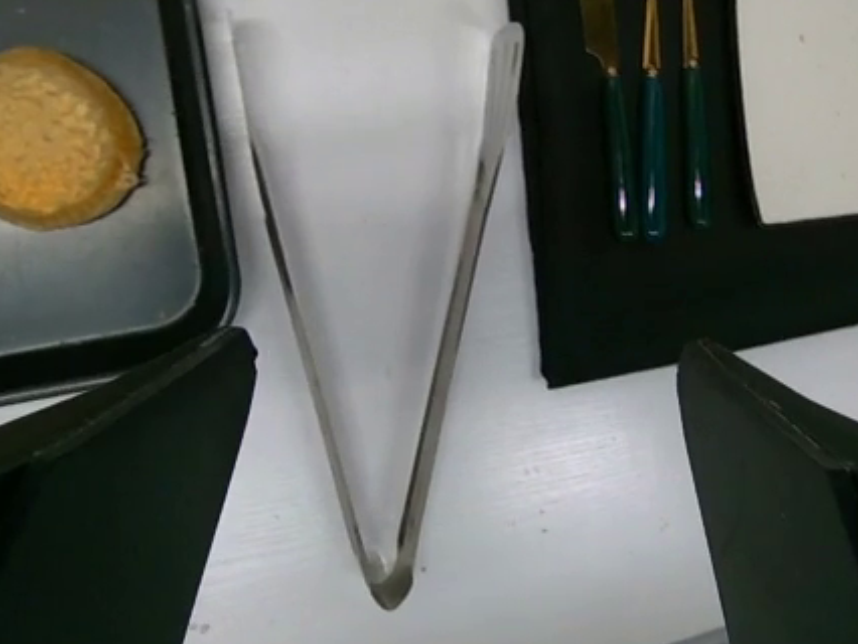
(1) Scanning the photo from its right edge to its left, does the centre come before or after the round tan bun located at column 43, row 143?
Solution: before
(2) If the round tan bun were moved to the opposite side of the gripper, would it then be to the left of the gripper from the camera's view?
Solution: no
